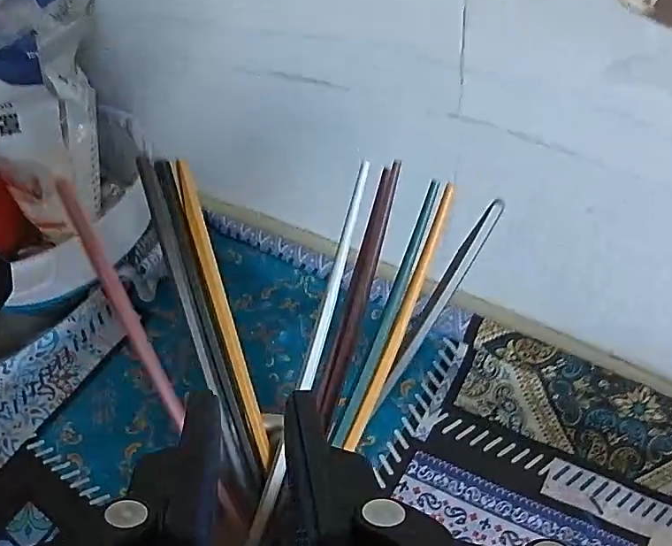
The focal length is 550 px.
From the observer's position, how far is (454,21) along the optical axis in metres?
0.24

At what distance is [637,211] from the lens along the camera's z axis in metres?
0.26

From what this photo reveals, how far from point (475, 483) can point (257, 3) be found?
1.050 ft

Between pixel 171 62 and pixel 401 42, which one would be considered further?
pixel 171 62

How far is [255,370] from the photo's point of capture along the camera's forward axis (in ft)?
1.26

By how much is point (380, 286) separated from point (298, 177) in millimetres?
95

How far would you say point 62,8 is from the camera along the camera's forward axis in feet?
0.86

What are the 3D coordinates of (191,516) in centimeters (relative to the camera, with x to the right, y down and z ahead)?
(-2.2, 3.9, 7.9)

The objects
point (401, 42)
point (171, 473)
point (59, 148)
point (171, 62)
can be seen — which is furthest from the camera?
point (171, 62)

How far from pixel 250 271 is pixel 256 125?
0.429 feet

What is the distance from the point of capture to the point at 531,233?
1.002 feet

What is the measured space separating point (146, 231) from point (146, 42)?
0.15 meters

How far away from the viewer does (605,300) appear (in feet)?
0.99

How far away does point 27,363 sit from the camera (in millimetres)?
388

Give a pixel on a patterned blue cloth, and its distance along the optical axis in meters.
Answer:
(570,487), 0.311 meters

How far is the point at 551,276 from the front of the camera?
1.040 ft

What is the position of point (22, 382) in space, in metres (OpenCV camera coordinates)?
(-0.245, 0.088, 0.375)

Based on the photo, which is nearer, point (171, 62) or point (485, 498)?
point (485, 498)
